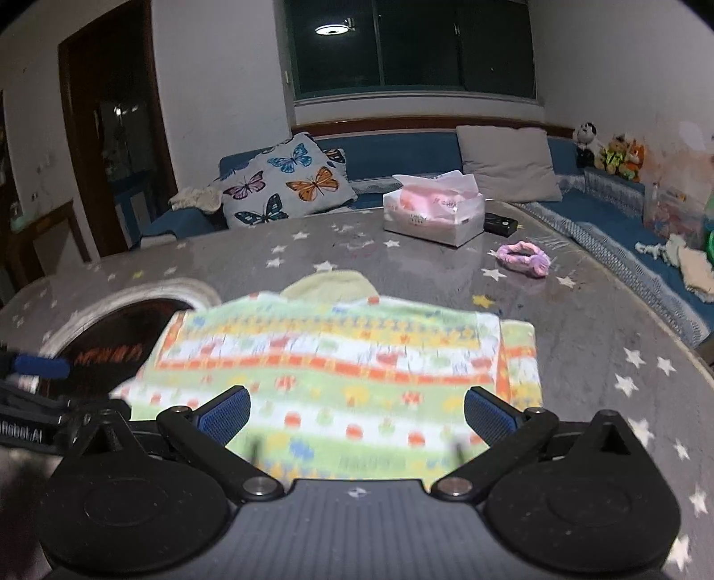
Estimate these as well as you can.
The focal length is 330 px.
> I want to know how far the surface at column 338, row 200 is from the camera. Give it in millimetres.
1476
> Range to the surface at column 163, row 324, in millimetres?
329
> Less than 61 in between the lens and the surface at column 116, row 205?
Nope
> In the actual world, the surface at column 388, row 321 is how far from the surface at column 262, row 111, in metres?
1.894
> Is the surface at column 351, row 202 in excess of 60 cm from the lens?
Yep
